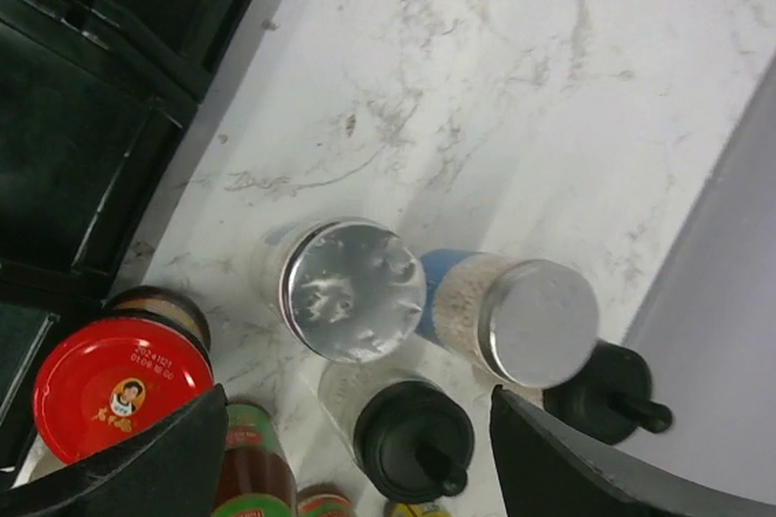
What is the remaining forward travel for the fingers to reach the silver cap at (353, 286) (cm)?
6.6
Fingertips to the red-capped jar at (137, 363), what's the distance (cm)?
10.0
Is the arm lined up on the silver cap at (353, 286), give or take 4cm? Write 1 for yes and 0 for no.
1
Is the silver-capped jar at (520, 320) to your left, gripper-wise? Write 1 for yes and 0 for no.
0
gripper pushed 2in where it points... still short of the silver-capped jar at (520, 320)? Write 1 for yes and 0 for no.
1
